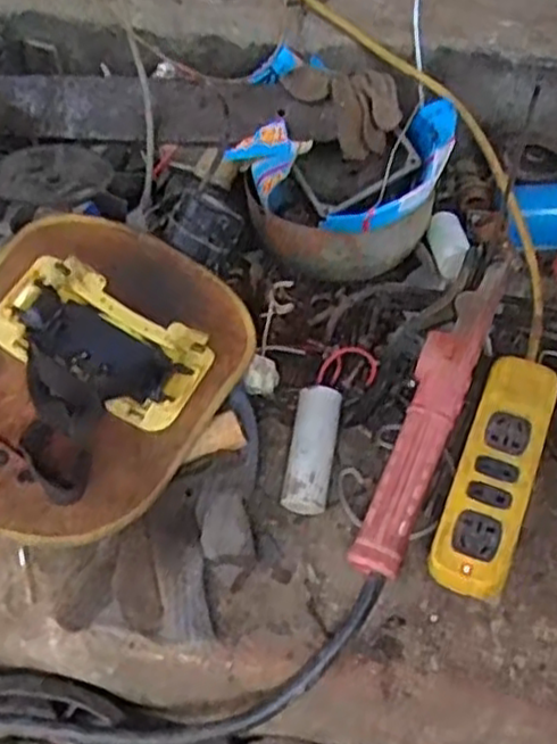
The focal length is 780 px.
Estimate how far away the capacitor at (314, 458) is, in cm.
61.6
